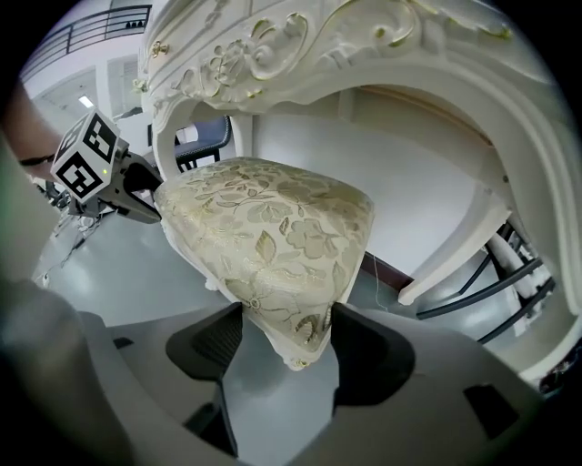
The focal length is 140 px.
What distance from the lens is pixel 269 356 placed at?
329 mm

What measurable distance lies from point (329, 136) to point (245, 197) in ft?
1.44

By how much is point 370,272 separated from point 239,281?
0.62 m

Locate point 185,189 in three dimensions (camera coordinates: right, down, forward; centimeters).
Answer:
(-14.1, -6.0, 15.2)

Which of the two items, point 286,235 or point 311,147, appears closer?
point 286,235

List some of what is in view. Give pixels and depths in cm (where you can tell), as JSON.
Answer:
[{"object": "table", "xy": [300, 46]}, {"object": "stool", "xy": [272, 227], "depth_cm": 12.1}]

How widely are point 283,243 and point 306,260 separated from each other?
2.3cm

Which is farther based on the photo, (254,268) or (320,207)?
(320,207)

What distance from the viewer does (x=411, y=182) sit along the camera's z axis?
0.32m

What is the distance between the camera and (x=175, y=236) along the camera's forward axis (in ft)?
0.41

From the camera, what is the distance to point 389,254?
47.8 centimetres

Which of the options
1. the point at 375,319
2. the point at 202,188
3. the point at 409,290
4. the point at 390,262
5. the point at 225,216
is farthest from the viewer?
the point at 390,262

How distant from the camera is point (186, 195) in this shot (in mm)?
144

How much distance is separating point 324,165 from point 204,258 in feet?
1.64

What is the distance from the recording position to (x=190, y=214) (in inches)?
4.96

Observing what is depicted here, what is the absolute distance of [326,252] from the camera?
11.1cm

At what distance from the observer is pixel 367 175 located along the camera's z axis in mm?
400

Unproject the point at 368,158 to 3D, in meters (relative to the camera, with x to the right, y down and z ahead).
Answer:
(0.251, -0.244, 0.372)
